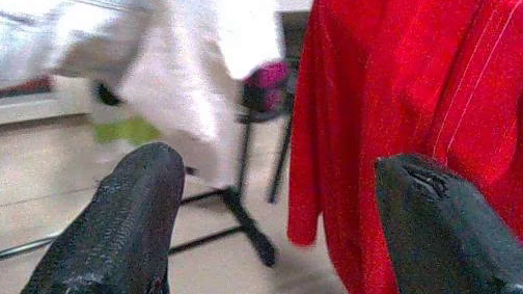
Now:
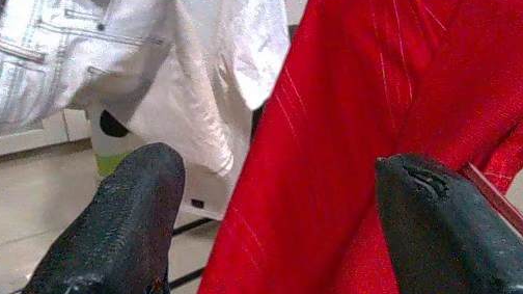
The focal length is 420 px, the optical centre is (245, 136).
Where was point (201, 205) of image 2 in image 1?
[194, 172]
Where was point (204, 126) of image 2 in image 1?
[190, 93]
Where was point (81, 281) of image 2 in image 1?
on the gripper
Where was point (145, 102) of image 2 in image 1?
[133, 68]
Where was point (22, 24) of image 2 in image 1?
out of view
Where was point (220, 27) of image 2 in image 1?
out of view
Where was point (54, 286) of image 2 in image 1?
on the gripper
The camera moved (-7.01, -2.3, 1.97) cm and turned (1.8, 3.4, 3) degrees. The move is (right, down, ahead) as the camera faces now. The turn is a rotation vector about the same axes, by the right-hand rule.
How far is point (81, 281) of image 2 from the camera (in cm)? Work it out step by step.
Same point in image 1: it moves with the camera, so can't triangulate
Depth by eye ≈ 5.8 cm
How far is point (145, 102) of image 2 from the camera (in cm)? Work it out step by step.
Same point in image 1: (133, 68)
Lens distortion: small
Corrected for the turn = (133, 68) rotated by (-1.8, -3.4, -3) degrees = (103, 87)
Parallax in x = 103 − 145 = -42 px
Pixels from centre = 103 − 245 = -142 px
Depth = (focal length × move right − pixels from centre × move ahead) ÷ parallax = (420 × (-7.01) − (-142) × 1.97) ÷ (-42) = (-2944.2 − (-279.74)) ÷ (-42) = -2664.46 ÷ (-42) = 63.4 cm
